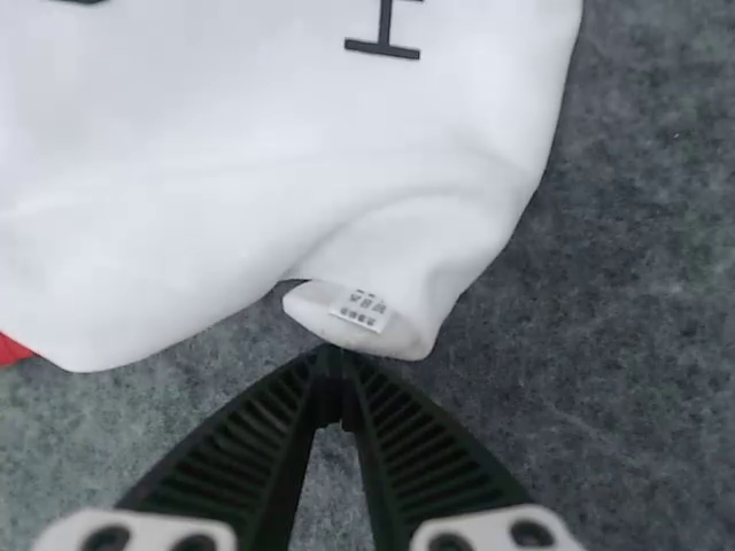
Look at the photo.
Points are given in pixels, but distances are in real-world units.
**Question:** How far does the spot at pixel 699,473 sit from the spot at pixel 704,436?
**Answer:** I'd say 0.9 centimetres.

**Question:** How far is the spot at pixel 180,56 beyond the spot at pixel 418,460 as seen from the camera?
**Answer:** Close to 4.7 centimetres.

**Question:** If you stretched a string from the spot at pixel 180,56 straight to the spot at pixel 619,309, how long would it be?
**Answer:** Best guess: 12.8 centimetres.

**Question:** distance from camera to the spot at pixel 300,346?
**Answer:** I'd say 13.3 centimetres.

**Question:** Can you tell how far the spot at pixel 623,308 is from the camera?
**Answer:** 13.1 centimetres, roughly.

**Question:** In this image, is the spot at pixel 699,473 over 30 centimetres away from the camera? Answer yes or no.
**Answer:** no

